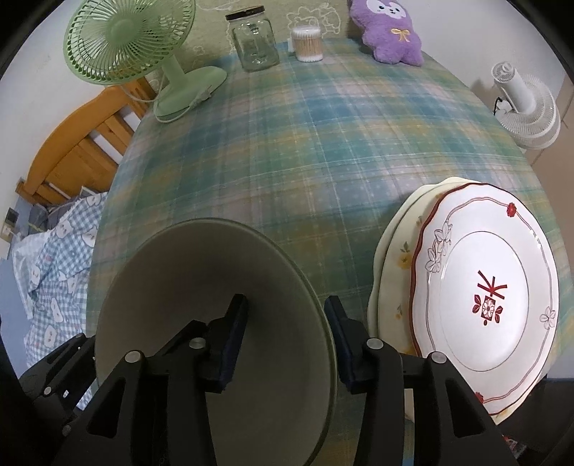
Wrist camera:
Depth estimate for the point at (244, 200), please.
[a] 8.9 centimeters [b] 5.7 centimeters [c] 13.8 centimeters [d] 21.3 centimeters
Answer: d
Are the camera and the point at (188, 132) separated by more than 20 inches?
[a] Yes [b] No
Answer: b
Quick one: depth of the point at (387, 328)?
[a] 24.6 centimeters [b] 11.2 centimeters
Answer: b
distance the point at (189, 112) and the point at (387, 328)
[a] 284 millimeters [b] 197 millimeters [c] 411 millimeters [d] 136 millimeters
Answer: c
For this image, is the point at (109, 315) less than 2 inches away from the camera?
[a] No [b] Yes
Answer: a
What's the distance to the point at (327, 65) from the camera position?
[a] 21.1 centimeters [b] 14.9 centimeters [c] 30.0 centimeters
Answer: c
